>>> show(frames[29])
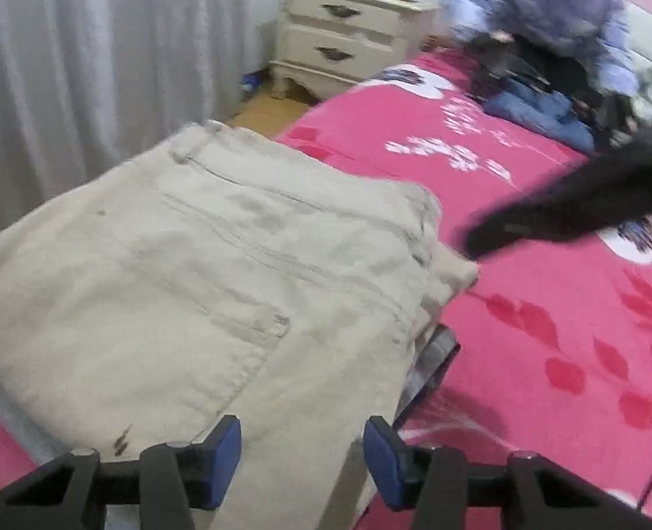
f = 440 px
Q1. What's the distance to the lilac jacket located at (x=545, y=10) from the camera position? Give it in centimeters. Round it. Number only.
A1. 91

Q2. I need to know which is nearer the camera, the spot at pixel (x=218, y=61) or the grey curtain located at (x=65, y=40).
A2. grey curtain located at (x=65, y=40)

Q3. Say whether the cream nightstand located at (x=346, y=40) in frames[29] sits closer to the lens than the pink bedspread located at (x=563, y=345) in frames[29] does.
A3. No.

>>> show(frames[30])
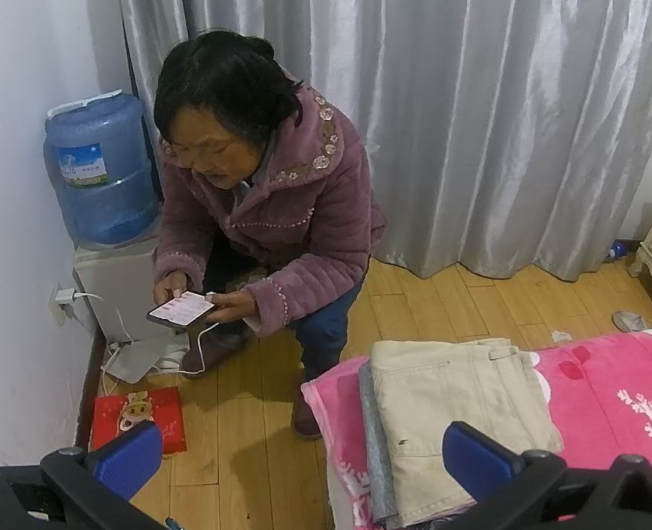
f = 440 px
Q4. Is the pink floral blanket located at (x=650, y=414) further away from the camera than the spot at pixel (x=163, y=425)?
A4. No.

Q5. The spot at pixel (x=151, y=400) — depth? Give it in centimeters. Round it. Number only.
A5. 106

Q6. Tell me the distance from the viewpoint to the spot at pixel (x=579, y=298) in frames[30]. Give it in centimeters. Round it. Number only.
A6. 155

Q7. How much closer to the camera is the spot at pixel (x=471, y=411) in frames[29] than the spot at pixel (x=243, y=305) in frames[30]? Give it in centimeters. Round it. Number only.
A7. 45

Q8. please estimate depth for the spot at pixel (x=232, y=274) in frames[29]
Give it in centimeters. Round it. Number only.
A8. 22

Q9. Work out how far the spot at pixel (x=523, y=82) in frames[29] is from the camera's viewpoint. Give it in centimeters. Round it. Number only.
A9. 84

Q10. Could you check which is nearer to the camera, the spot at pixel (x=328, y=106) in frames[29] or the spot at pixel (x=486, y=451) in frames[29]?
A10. spot at pixel (x=486, y=451) in frames[29]

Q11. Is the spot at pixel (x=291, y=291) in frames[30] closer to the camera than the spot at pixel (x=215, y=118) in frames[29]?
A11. Yes.

